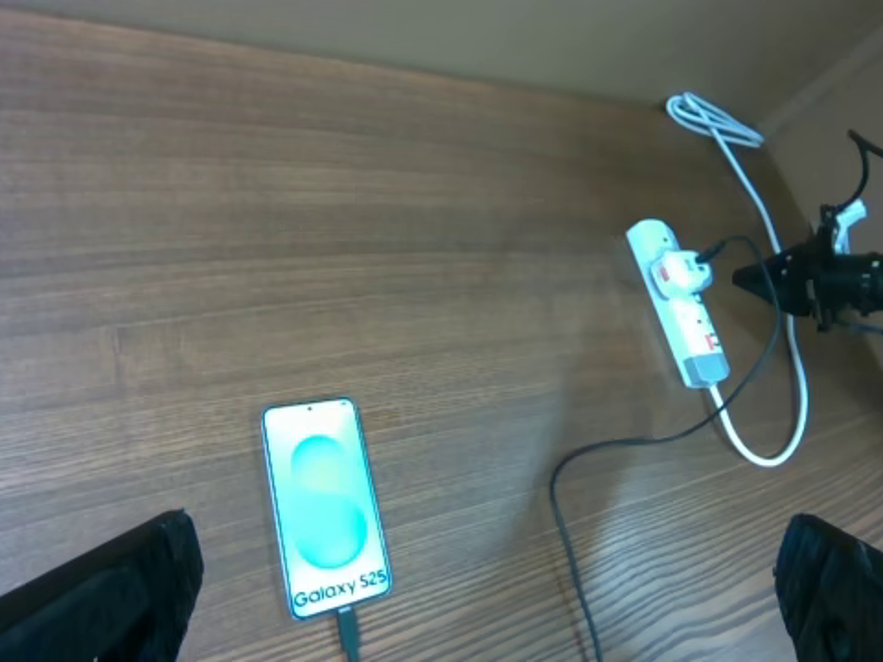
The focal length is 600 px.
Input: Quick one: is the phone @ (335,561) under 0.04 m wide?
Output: No
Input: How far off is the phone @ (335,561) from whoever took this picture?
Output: ~0.410 m
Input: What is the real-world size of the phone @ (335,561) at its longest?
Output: ~0.144 m
